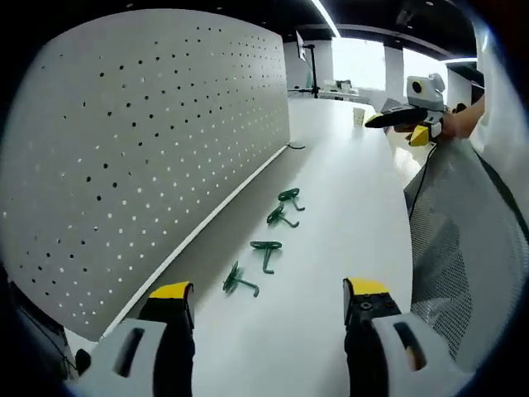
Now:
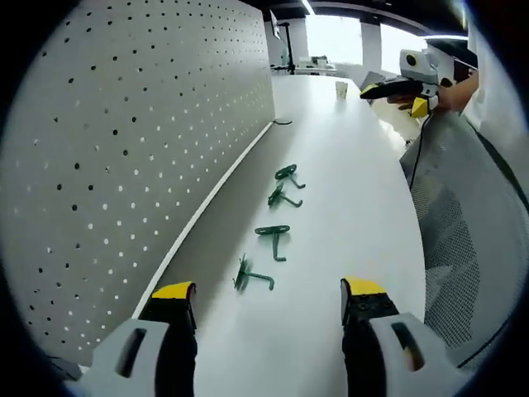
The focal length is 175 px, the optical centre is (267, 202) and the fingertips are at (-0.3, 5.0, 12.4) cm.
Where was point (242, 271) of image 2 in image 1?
[232, 277]
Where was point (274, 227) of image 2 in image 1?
[268, 243]
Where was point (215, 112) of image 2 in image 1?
[229, 134]
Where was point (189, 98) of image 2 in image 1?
[206, 120]
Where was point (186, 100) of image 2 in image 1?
[202, 121]
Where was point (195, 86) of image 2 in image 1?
[211, 109]
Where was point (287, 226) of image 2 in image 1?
[279, 243]
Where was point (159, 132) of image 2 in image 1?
[177, 147]
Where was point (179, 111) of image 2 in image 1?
[196, 130]
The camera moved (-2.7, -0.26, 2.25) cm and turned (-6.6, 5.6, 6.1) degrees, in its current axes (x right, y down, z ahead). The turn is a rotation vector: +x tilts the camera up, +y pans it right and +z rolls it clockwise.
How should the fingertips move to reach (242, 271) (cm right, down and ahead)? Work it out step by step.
Same point in image 1: (232, 277)
Lens distortion: small
With the camera's turn undone = (232, 277) rotated by (6.6, -5.6, -6.1) degrees = (223, 260)
Parallax in x = 223 - 242 = -19 px
Pixels from centre = 223 - 267 = -44 px
Depth = (focal length * move right - pixels from centre * move ahead) / parallax = (175 * (-2.7) - (-44) * 2.25) / (-19) = (-472.5 - (-99)) / (-19) = -373.5 / (-19) = 19.7 cm
Right of the camera ~ -3.0 cm
Down from the camera ~ 8.3 cm
Offset = (right, down, depth) - fingertips = (-3.0, 8.3, 19.7) - (-0.3, 5.0, 12.4) = (-2.7, 3.3, 7.3) cm
Between the fingers? no
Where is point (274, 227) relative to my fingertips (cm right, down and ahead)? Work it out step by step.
Same point in image 1: (268, 243)
Lens distortion: small
With the camera's turn undone = (268, 243) rotated by (6.6, -5.6, -6.1) degrees = (254, 223)
Parallax in x = 254 - 274 = -20 px
Pixels from centre = 254 - 267 = -13 px
Depth = (focal length * move right - pixels from centre * move ahead) / parallax = (175 * (-2.7) - (-13) * 2.25) / (-20) = (-472.5 - (-29.25)) / (-20) = -443.25 / (-20) = 22.2 cm
Right of the camera = (x - centre x) * depth / focal length = (274 - 267) * 22.2 / 175 = 0.9 cm
Down from the camera = (y - centre y) * depth / focal length = (227 - 202) * 22.2 / 175 = 3.2 cm
Offset = (right, down, depth) - fingertips = (0.9, 3.2, 22.2) - (-0.3, 5.0, 12.4) = (1.2, -1.8, 9.8) cm
Between the fingers? no
